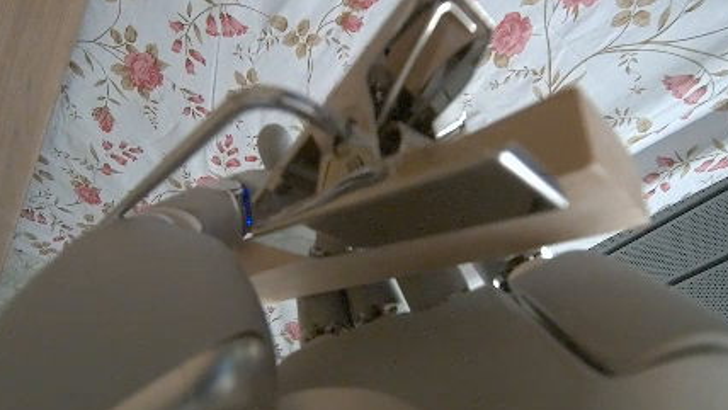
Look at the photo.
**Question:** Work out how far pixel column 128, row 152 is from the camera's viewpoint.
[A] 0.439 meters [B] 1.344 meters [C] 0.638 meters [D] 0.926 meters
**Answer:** C

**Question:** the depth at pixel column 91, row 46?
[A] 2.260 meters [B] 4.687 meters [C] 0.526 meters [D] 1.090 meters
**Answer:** C

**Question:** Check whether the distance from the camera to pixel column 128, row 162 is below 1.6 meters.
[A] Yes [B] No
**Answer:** A

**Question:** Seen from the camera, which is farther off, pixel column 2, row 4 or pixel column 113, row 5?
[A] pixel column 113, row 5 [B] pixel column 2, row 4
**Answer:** A

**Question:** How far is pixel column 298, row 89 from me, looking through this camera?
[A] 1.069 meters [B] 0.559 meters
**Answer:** B

